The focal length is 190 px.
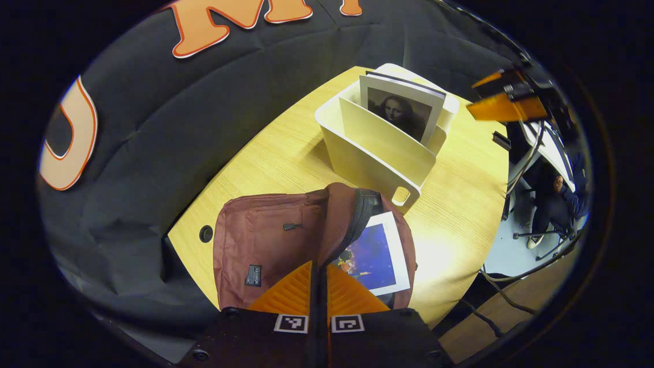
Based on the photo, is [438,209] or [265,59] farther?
[438,209]

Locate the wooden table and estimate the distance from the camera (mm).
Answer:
(291, 148), 499 mm

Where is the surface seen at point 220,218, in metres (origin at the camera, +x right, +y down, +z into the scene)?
(-0.218, 0.079, 0.327)

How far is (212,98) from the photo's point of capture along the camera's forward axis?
0.273m

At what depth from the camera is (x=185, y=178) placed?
0.355m

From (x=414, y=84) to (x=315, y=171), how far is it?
12.67 inches

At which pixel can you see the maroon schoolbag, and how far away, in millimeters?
(268, 246), 315 millimeters

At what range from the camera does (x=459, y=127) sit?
1.550ft

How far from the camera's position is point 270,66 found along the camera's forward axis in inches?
13.16

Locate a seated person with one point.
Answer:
[555,197]

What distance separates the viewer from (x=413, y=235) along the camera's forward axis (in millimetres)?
357

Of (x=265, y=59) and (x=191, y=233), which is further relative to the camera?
(x=191, y=233)

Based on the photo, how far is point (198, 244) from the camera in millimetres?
377

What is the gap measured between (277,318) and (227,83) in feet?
1.331

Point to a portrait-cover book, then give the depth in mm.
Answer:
(403,111), 308 mm

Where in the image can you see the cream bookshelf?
(376,153)

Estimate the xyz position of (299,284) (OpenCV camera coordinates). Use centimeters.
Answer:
(-1.7, 7.5, 10.3)

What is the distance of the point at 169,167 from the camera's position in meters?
0.291

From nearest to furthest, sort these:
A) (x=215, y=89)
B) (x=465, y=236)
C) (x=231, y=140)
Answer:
(x=215, y=89)
(x=465, y=236)
(x=231, y=140)

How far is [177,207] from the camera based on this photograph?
38.2cm

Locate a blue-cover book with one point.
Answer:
(374, 257)

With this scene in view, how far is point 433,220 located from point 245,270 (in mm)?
420

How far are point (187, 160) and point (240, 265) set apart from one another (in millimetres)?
290
